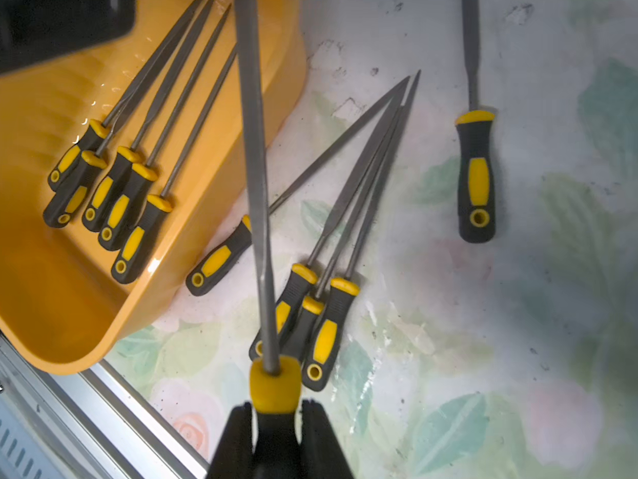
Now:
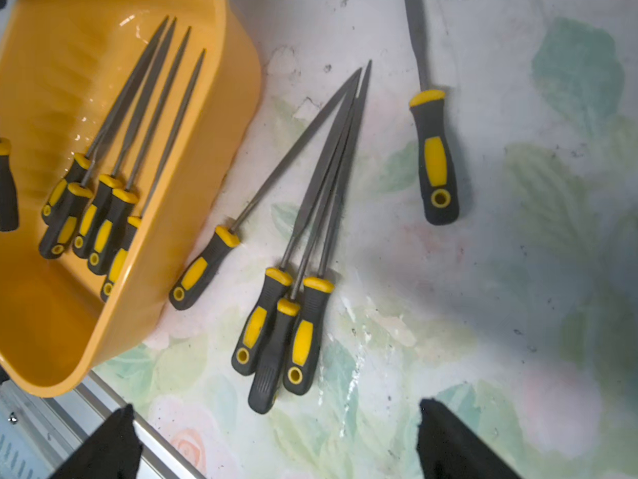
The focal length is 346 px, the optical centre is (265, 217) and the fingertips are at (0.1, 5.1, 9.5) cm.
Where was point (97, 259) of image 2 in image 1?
[110, 234]
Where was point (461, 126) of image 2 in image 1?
[503, 149]
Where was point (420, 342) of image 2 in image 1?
[439, 351]
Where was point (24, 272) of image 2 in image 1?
[25, 238]
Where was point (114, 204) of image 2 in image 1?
[132, 179]
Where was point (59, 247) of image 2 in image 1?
[65, 217]
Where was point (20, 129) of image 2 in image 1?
[34, 85]
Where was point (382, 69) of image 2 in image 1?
[430, 81]
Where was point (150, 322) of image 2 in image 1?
[163, 305]
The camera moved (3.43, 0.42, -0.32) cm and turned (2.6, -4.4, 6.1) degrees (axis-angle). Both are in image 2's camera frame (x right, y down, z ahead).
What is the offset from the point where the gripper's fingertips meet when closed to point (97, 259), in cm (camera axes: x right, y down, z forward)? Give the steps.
In image 1: (110, 234)
Lens distortion: small
Without the rotation = (110, 234) rotated by (-2.6, 4.4, -6.1) degrees = (144, 264)
Parallax in x = 144 - 97 = 47 px
Pixels from centre = 144 - 265 = -121 px
Depth = (focal length * move right - pixels from centre * move ahead) / parallax = (346 * 3.43 - (-121) * (-0.32)) / 47 = (1186.78 - 38.72) / 47 = 1148.06 / 47 = 24.4 cm
Right of the camera: about -11.9 cm
Down from the camera: about 2.8 cm
Offset = (right, down, depth) - fingertips = (-11.9, 2.8, 24.4) - (0.1, 5.1, 9.5) = (-12.0, -2.3, 14.9) cm
Between the fingers? no
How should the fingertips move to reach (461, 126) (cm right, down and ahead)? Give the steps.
In image 1: (503, 149)
Lens distortion: small
Without the rotation = (503, 149) rotated by (-2.6, 4.4, -6.1) degrees = (533, 134)
Parallax in x = 533 - 461 = 72 px
Pixels from centre = 533 - 265 = 268 px
Depth = (focal length * move right - pixels from centre * move ahead) / parallax = (346 * 3.43 - 268 * (-0.32)) / 72 = (1186.78 - (-85.76)) / 72 = 1272.54 / 72 = 17.7 cm
Right of the camera: about 10.0 cm
Down from the camera: about -4.4 cm
Offset = (right, down, depth) - fingertips = (10.0, -4.4, 17.7) - (0.1, 5.1, 9.5) = (9.9, -9.5, 8.2) cm
Between the fingers? no
